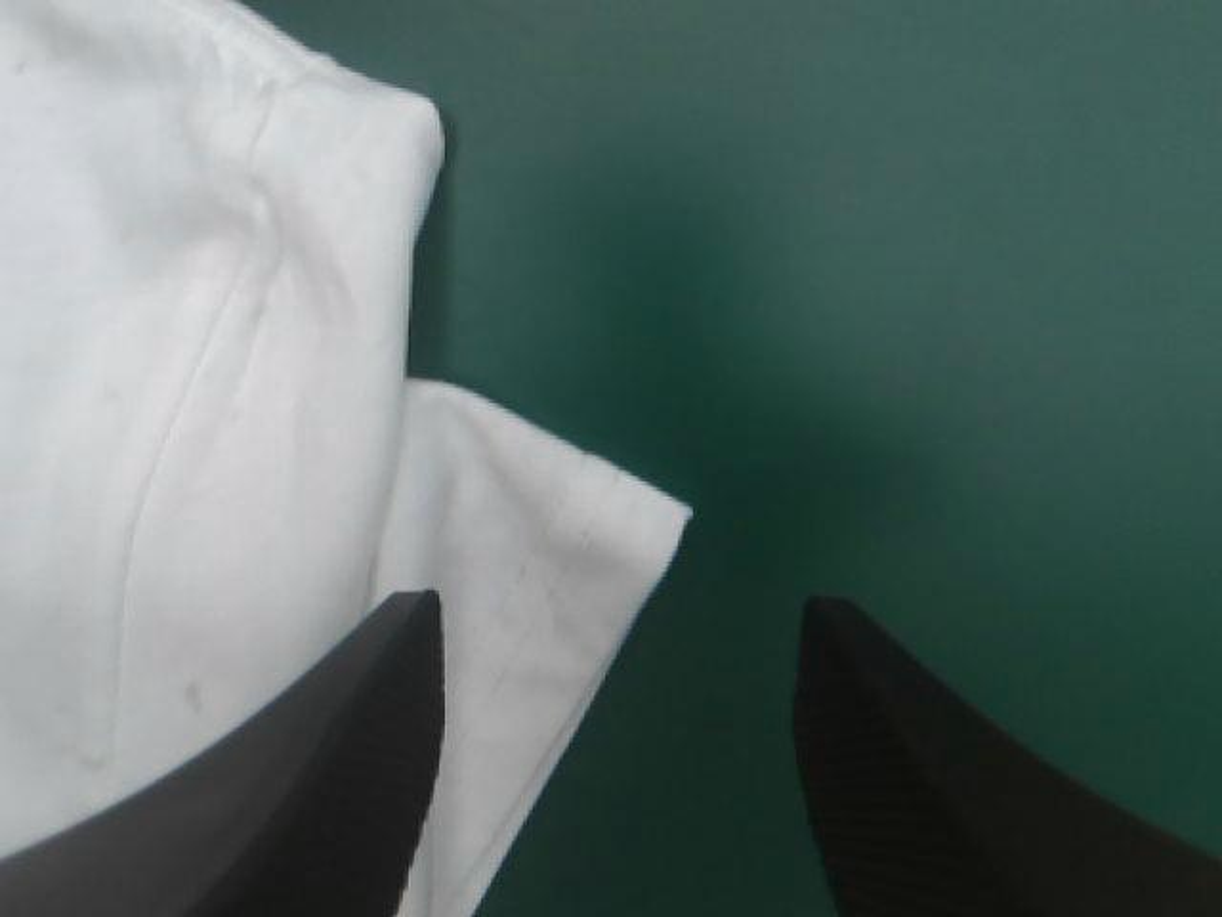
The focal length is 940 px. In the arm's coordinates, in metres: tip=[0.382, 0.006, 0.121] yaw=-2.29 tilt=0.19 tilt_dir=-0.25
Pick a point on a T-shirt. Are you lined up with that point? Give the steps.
T-shirt: pixel (172, 383)
Where the gripper would land: (638, 552)
Gap right in the image: about -0.083 m
Gap up in the image: about 0.027 m
Image right, in the arm's axes = (cos(yaw), sin(yaw)) = (cos(-2.29), sin(-2.29)) = (-0.659, -0.752)
Image up, in the arm's axes = (-sin(yaw), cos(yaw)) = (0.752, -0.659)
Move = gap right * image right + gap up * image up = -0.083 * (-0.659, -0.752) + 0.027 * (0.752, -0.659) = (0.075, 0.045) m
New position = tip + move = (0.382, 0.006) + (0.075, 0.045) = (0.457, 0.051) m
Length of the move = sqrt(0.075^2 + 0.045^2) = 0.087 m
Lined up (within 0.02 m)? 0.087 >= 0.02, so no
